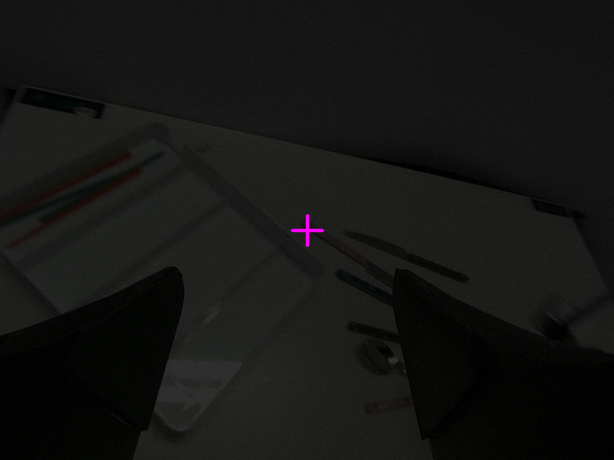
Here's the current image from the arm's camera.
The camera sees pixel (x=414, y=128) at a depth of 67.0 centimeters.
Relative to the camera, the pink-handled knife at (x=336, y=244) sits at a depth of 58.6 centimeters.
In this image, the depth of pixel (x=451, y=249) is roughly 67.0 centimeters.
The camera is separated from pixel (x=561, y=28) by 50.8 centimeters.
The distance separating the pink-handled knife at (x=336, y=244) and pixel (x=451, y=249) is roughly 23.0 centimeters.
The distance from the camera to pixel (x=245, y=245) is 53.1 centimeters.
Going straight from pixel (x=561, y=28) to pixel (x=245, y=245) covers 52.7 centimeters.
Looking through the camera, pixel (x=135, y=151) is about 55.0 centimeters away.
